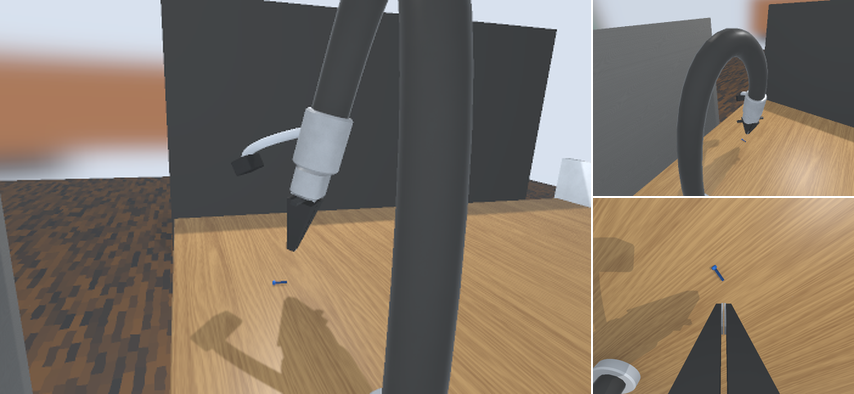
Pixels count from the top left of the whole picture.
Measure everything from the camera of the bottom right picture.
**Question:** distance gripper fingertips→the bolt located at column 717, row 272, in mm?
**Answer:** 58 millimeters

